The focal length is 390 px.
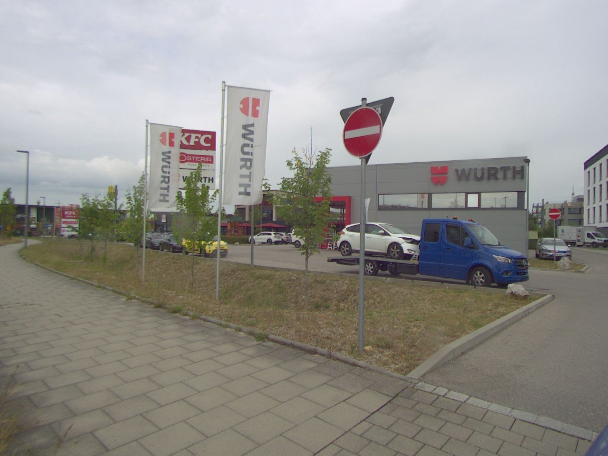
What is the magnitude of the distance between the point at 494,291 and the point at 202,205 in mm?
11578

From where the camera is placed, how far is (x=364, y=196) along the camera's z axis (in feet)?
98.4

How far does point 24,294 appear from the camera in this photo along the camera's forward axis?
842cm

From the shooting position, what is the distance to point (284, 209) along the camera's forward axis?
10719 millimetres

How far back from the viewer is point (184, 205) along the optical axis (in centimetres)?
1662

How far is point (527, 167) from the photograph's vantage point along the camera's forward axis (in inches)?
984

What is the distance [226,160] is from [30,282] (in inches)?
253

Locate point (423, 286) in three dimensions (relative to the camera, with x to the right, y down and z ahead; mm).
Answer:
(3934, 1835, 12576)

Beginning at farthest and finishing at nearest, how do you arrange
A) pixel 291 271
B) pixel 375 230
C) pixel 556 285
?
pixel 291 271 → pixel 375 230 → pixel 556 285

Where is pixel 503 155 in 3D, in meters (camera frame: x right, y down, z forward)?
(13.48, -4.71, 25.63)

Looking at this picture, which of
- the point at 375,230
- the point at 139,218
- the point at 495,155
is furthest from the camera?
the point at 495,155

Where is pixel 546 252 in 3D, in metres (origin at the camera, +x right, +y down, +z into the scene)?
(16.18, 1.55, 25.39)

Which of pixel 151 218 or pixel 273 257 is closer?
pixel 151 218

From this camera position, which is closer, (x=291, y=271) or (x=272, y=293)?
(x=272, y=293)

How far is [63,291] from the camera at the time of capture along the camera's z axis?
8.82 m

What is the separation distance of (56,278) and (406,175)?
23.3 meters

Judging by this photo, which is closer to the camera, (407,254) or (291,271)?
(407,254)

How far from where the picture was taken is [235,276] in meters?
18.5

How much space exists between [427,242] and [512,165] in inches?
620

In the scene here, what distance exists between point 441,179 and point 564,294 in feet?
57.2

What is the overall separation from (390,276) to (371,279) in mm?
706

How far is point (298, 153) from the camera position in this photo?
36.8ft

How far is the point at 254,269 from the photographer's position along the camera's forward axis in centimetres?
1893
